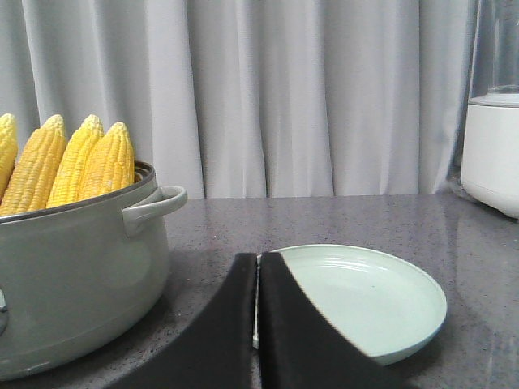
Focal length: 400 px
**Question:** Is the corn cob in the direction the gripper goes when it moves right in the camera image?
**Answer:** No.

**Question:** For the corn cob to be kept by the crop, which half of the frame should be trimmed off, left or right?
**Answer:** Right.

